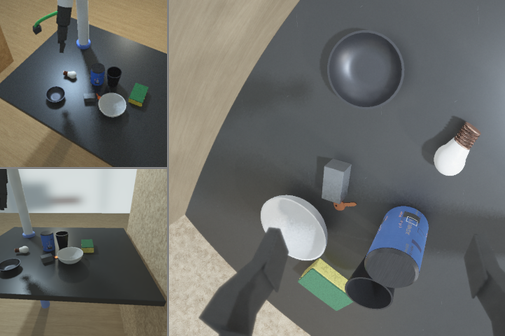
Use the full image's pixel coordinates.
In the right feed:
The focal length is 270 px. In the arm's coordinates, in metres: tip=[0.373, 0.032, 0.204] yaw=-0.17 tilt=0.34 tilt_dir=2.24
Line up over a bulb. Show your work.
Bulb: pixel (456, 151)
Going straight down, the gripper lands at: (430, 116)
Gap right in the picture ≈ 0.039 m
Gap up in the picture ≈ -0.031 m
Picture right, in the arm's axes = (cos(yaw), sin(yaw)) = (cos(-0.17), sin(-0.17)) = (0.986, -0.169)
Picture up, in the arm's axes = (-sin(yaw), cos(yaw)) = (0.169, 0.986)
Move = gap right × picture right + gap up × picture up = 0.039 × (0.986, -0.169) + (-0.031) × (0.169, 0.986) = (0.033, -0.037) m
New position = tip + move = (0.373, 0.032) + (0.033, -0.037) = (0.406, -0.005) m
Length of the move = √(0.033² + (-0.037)²) = 0.050 m
Lined up already (within 0.02 m)? 0.050 ≥ 0.02, so no
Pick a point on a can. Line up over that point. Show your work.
Can: pixel (398, 248)
Going straight down, the gripper lands at: (430, 116)
Gap right in the picture ≈ -0.014 m
Gap up in the picture ≈ -0.141 m
Picture right, in the arm's axes = (cos(yaw), sin(yaw)) = (cos(-0.17), sin(-0.17)) = (0.986, -0.169)
Picture up, in the arm's axes = (-sin(yaw), cos(yaw)) = (0.169, 0.986)
Move = gap right × picture right + gap up × picture up = -0.014 × (0.986, -0.169) + (-0.141) × (0.169, 0.986) = (-0.038, -0.137) m
New position = tip + move = (0.373, 0.032) + (-0.038, -0.137) = (0.335, -0.105) m
Length of the move = √((-0.038)² + (-0.137)²) = 0.142 m
Lined up already (within 0.02 m)? 0.142 ≥ 0.02, so no
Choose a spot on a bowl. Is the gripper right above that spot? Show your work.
Bowl: pixel (366, 69)
Going straight down, the gripper lands at: (430, 116)
Gap right in the picture ≈ -0.089 m
Gap up in the picture ≈ 0.059 m
Picture right, in the arm's axes = (cos(yaw), sin(yaw)) = (cos(-0.17), sin(-0.17)) = (0.986, -0.169)
Picture up, in the arm's axes = (-sin(yaw), cos(yaw)) = (0.169, 0.986)
Move = gap right × picture right + gap up × picture up = -0.089 × (0.986, -0.169) + 0.059 × (0.169, 0.986) = (-0.078, 0.073) m
New position = tip + move = (0.373, 0.032) + (-0.078, 0.073) = (0.295, 0.105) m
Length of the move = √((-0.078)² + 0.073²) = 0.107 m
Lined up (within 0.02 m)? 0.107 ≥ 0.02, so no
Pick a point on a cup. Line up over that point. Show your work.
Cup: pixel (368, 291)
Going straight down, the gripper lands at: (430, 116)
Gap right in the picture ≈ -0.065 m
Gap up in the picture ≈ -0.288 m
Picture right, in the arm's axes = (cos(yaw), sin(yaw)) = (cos(-0.17), sin(-0.17)) = (0.986, -0.169)
Picture up, in the arm's axes = (-sin(yaw), cos(yaw)) = (0.169, 0.986)
Move = gap right × picture right + gap up × picture up = -0.065 × (0.986, -0.169) + (-0.288) × (0.169, 0.986) = (-0.113, -0.273) m
New position = tip + move = (0.373, 0.032) + (-0.113, -0.273) = (0.260, -0.241) m
Length of the move = √((-0.113)² + (-0.273)²) = 0.295 m
Lined up already (within 0.02 m)? 0.295 ≥ 0.02, so no
